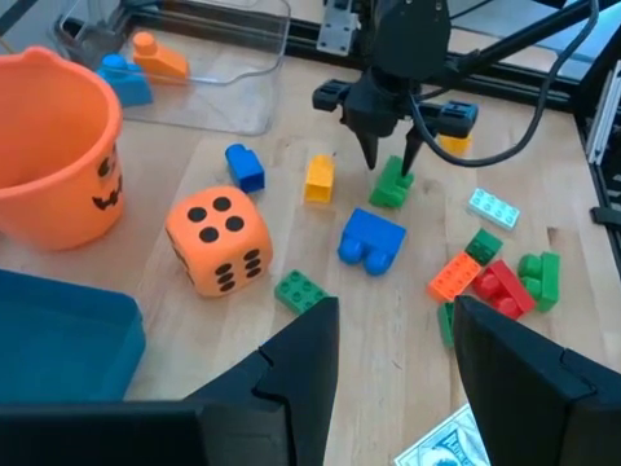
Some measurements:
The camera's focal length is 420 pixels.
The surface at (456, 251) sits 19 inches from the camera.
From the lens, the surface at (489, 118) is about 25 inches away.
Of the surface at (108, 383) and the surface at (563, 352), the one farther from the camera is the surface at (108, 383).
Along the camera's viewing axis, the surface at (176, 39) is 26 inches out.
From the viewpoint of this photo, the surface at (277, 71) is 25 inches away.
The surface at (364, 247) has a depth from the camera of 18 inches.
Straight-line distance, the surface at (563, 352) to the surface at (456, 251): 18 inches.
